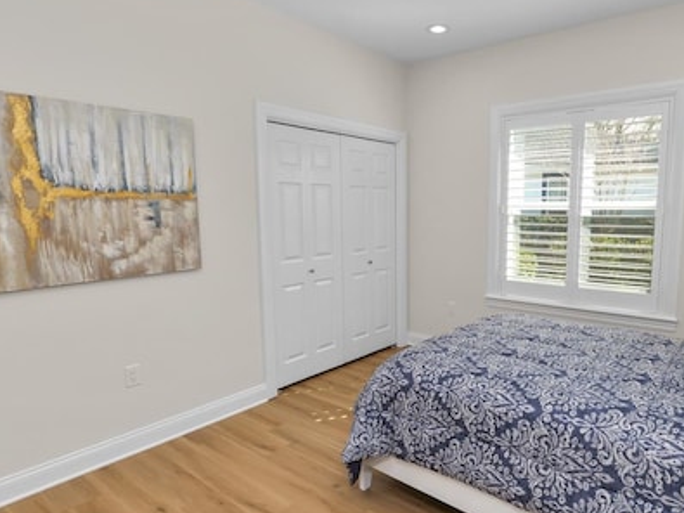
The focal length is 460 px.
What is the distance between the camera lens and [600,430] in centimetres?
147

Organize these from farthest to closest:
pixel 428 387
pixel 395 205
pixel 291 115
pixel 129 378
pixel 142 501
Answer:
1. pixel 395 205
2. pixel 291 115
3. pixel 129 378
4. pixel 142 501
5. pixel 428 387

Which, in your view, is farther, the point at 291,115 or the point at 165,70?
the point at 291,115

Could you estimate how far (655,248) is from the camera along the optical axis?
290 centimetres

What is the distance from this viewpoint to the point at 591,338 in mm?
2392

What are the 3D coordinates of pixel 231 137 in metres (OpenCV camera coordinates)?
(-0.67, -0.75, 3.09)

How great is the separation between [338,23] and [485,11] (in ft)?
3.43

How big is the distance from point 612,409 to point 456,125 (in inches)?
115

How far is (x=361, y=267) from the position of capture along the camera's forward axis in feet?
13.3

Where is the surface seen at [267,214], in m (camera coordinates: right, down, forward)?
(-0.48, -0.29, 3.30)

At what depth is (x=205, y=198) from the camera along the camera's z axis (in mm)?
2998

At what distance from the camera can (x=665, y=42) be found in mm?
2754

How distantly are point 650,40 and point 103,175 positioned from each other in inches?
134

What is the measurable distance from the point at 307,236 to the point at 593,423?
8.22ft

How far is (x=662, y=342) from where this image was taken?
229 cm

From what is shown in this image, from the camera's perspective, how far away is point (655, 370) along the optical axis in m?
1.89

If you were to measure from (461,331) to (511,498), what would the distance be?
106 centimetres

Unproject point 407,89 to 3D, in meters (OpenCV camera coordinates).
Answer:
(0.64, -1.54, 4.26)

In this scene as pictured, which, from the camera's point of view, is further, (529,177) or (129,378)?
(529,177)

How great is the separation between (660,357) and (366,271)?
8.15 feet

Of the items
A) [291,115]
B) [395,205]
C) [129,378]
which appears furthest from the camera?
[395,205]

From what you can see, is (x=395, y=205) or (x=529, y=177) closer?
(x=529, y=177)

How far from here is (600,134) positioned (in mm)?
3109
